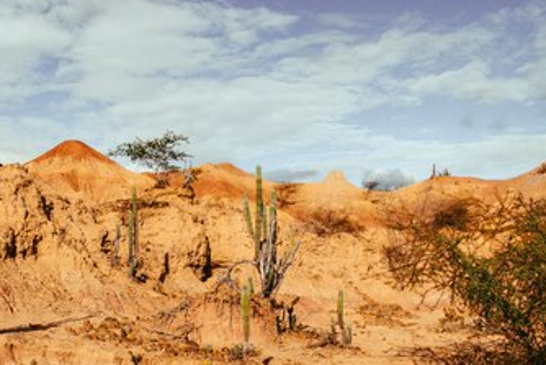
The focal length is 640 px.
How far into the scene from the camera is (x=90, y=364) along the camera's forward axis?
1471 cm

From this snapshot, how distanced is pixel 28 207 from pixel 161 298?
6119mm

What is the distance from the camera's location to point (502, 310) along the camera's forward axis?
43.5 ft

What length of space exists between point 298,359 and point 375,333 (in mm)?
8502

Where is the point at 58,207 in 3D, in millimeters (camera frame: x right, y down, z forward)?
(-8908, 1011, 25484)

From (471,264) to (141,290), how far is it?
1359cm

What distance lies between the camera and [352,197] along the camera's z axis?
186ft

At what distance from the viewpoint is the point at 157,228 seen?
3055 cm

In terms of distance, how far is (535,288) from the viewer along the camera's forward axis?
12.9 m

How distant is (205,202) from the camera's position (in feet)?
124

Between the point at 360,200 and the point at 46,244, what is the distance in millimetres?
37376

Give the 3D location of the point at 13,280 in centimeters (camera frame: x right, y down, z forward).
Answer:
(-859, 326, 2011)

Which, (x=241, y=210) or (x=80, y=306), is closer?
(x=80, y=306)

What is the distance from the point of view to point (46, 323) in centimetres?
1778

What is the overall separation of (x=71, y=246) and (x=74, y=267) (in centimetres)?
95

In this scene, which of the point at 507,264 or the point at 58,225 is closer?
the point at 507,264

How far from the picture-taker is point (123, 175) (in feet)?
212

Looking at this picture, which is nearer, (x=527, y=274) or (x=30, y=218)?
(x=527, y=274)

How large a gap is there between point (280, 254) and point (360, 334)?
37.5 ft

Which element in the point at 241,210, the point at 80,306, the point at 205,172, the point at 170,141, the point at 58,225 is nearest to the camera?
the point at 80,306

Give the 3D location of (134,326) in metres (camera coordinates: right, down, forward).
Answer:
(-4.24, 4.43, 19.01)

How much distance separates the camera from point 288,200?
189 feet

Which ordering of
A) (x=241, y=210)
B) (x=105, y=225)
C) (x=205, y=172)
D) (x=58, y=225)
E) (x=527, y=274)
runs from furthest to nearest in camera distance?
(x=205, y=172)
(x=241, y=210)
(x=105, y=225)
(x=58, y=225)
(x=527, y=274)
